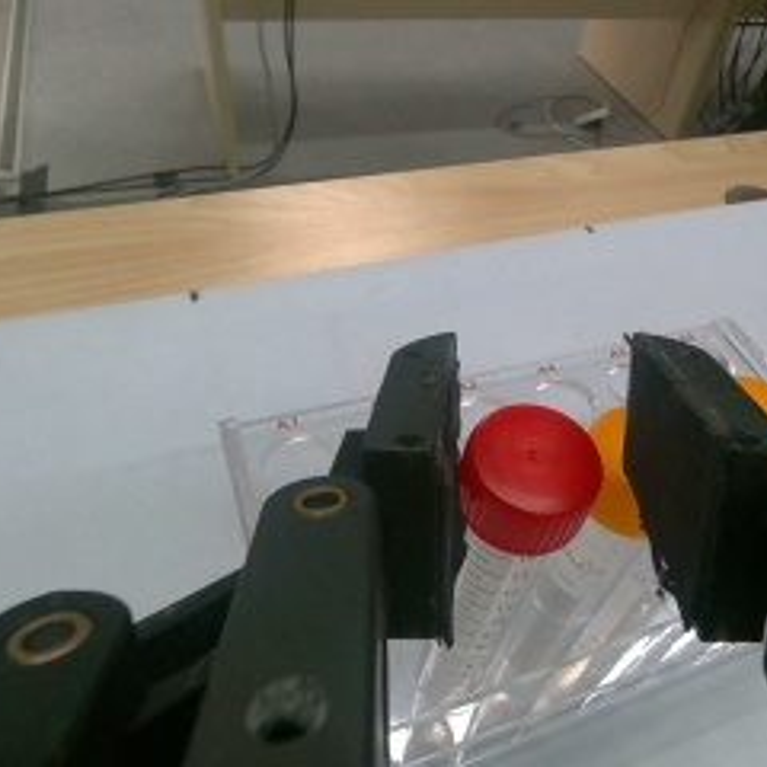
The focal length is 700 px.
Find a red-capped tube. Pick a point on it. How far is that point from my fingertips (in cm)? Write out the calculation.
Where the fingertips would meet: pixel (534, 395), depth ~ 11.2 cm
Red-capped tube: pixel (532, 471), depth ~ 9.0 cm
Ahead = object depth - fingertip depth = 9.0 - 11.2 = -2.2 cm
Right of the fingertips ~ -0.2 cm
Down from the fingertips ~ 0.9 cm
Total distance = sqrt(ahead**2 + right**2 + down**2) = sqrt((-2.2)**2 + (-0.2)**2 + 0.9**2) = 2.4 cm
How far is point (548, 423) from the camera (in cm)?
9.5
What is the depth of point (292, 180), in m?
1.545
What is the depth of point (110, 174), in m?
1.489
